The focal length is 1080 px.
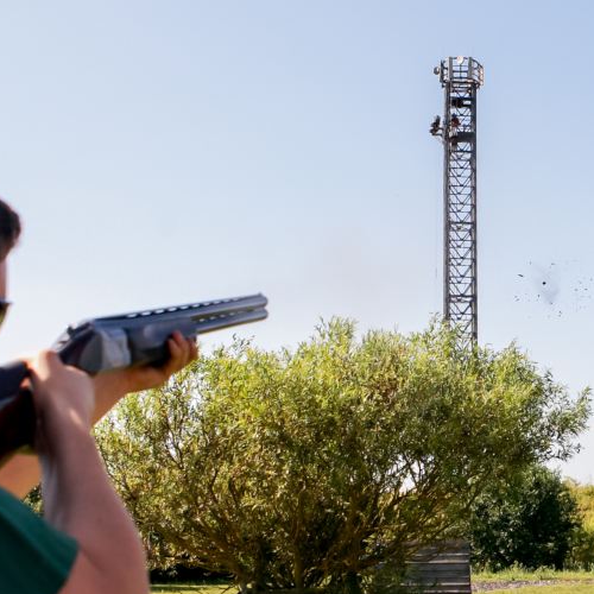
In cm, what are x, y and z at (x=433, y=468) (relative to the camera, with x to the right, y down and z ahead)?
(221, 280, 1764)

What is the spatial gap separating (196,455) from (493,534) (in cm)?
2877

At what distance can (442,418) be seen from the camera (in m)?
17.5

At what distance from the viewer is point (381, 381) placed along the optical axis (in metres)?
17.6

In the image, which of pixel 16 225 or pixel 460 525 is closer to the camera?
pixel 16 225

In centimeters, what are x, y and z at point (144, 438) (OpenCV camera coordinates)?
(-253, 236, 1777)

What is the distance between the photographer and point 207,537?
17.8 metres

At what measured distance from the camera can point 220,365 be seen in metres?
17.5

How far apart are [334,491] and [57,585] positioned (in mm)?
15749

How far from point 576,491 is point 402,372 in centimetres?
3696

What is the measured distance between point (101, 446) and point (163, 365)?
1566cm

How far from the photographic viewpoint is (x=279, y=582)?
709 inches

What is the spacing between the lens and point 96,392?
2630 millimetres

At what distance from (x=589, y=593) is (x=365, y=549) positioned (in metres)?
16.6

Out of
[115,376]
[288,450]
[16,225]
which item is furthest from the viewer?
[288,450]

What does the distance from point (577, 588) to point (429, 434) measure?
62.3ft

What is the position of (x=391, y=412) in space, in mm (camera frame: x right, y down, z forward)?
(1498, 1842, 17208)

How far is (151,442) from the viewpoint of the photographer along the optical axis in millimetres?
17732

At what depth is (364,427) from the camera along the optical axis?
17.1 m

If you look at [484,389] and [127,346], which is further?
[484,389]

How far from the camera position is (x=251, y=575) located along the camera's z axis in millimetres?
17821

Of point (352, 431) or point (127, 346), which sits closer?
point (127, 346)

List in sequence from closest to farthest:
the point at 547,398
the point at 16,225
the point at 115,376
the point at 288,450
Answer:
the point at 16,225
the point at 115,376
the point at 288,450
the point at 547,398
